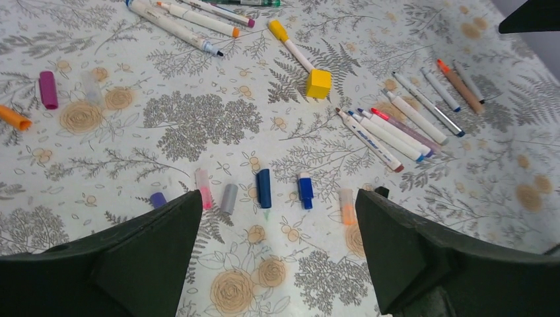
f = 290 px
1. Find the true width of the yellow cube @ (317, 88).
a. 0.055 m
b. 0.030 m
b.
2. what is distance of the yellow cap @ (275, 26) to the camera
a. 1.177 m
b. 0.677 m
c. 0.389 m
c.
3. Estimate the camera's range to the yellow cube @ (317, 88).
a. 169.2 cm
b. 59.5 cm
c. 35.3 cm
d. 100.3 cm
c.
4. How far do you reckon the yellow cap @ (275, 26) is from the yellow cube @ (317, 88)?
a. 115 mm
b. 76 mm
a.
